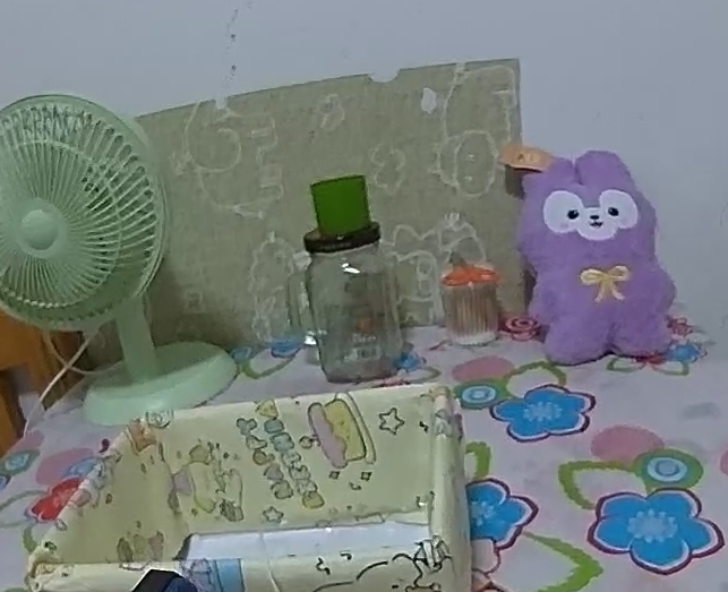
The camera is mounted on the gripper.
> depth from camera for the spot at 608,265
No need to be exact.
Around 61 cm.
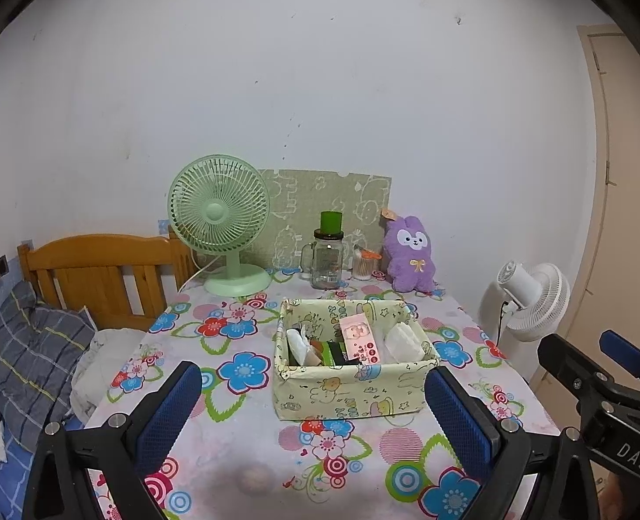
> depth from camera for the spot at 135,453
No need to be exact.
Around 5 cm.
